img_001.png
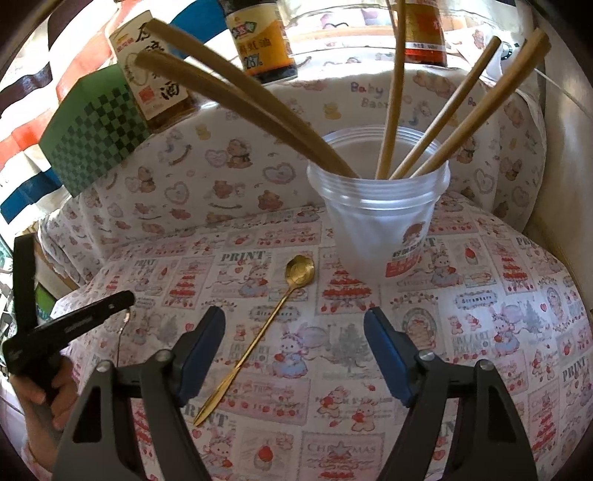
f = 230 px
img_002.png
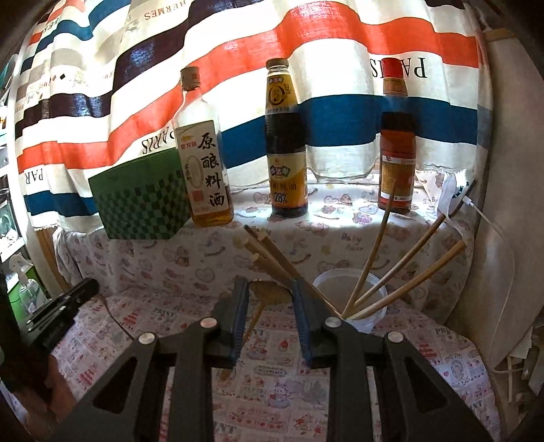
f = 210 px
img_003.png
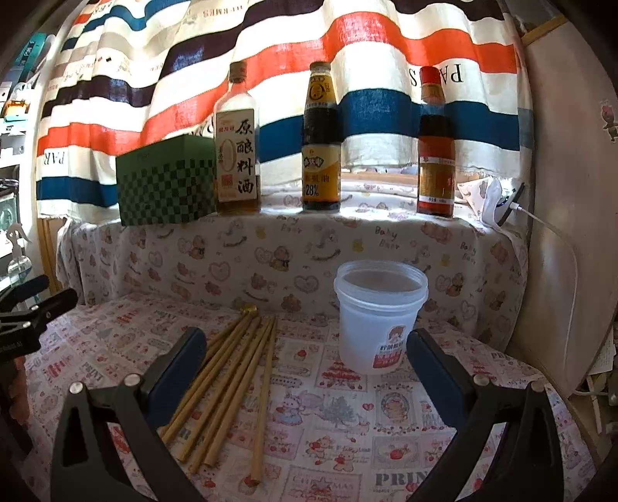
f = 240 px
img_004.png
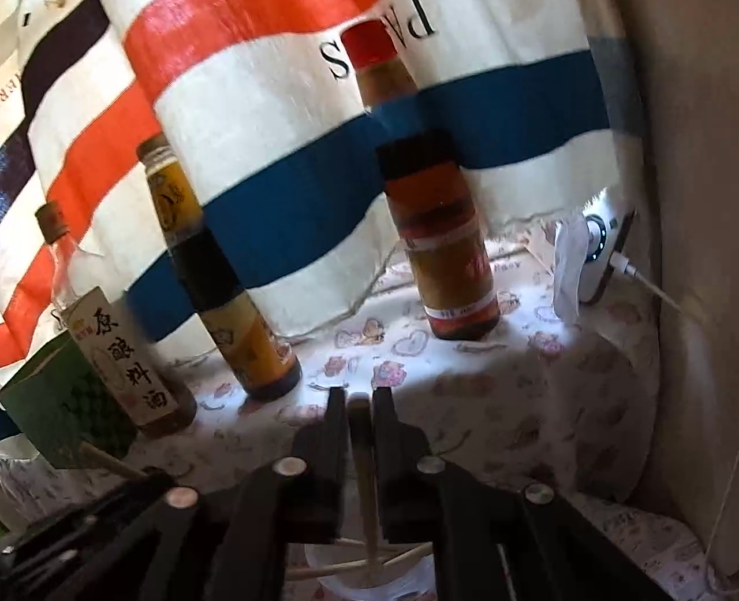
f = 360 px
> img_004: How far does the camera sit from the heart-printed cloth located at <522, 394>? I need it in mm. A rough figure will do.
Approximately 253 mm.
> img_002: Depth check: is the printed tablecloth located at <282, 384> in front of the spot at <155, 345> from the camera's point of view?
No.
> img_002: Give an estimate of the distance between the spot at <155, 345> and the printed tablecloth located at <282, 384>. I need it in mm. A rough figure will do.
About 224 mm, straight-line.
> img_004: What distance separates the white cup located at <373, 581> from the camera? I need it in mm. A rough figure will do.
Maybe 163 mm.
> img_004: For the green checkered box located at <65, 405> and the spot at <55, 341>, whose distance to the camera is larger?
The spot at <55, 341> is deeper.
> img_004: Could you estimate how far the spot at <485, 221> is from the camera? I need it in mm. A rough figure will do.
That's 243 mm.
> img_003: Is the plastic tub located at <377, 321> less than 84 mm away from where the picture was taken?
No.
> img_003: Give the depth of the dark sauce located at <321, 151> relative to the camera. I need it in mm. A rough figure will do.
Approximately 305 mm.
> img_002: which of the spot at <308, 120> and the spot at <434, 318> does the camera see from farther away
The farther one is the spot at <434, 318>.
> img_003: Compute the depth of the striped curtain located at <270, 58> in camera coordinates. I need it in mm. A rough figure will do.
273 mm.
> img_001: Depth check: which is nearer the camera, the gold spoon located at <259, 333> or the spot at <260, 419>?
The spot at <260, 419>.
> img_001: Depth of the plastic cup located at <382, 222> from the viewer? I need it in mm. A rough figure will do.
Its depth is about 123 mm.
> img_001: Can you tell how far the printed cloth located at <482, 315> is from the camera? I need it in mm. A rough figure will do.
About 130 mm.
